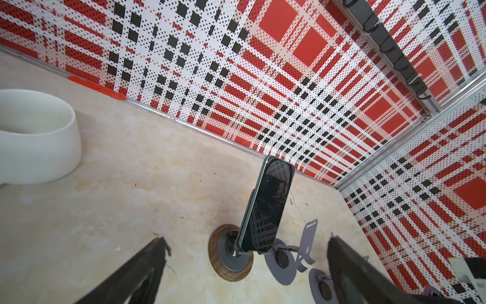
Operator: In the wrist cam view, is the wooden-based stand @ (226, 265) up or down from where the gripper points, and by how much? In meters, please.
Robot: 0.207 down
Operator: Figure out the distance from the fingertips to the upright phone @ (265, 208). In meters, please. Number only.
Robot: 0.188
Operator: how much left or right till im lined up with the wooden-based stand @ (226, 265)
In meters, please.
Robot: 0.033 left
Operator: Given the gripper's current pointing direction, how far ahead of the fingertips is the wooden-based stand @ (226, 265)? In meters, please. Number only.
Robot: 0.114
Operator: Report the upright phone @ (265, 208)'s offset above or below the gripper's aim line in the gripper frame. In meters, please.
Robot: 0.115 down
